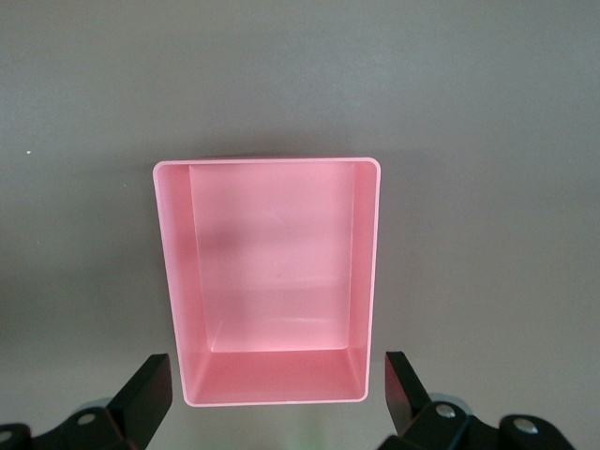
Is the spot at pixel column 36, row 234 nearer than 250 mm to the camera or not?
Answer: no
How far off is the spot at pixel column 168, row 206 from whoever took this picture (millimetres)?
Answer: approx. 414 mm
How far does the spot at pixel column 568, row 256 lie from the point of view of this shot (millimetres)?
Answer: approx. 530 mm
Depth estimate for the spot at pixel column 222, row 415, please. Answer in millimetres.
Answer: approx. 604 mm
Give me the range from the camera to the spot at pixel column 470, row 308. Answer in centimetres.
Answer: approx. 55.3 cm
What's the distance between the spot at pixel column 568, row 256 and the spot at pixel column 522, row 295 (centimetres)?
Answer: approx. 8.6 cm
